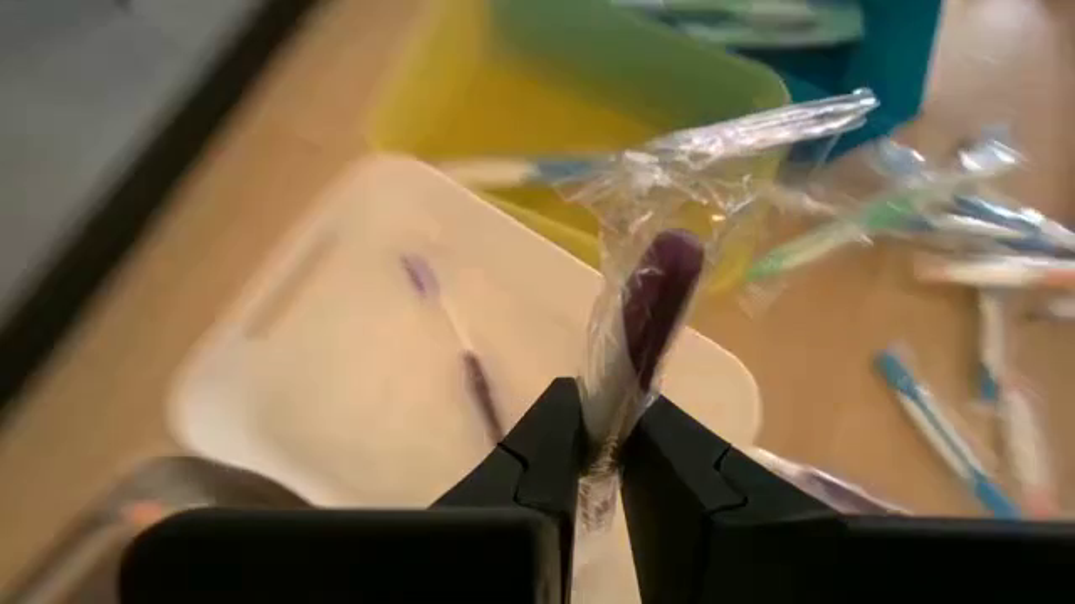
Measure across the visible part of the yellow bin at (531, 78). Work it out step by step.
Real size ≈ 19.3 cm
Edge pixels: (390, 80), (781, 80)
Size in pixels = 781 - 390 = 391 px
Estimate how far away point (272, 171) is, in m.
0.296
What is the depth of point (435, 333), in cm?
28.0
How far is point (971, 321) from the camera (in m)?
0.328
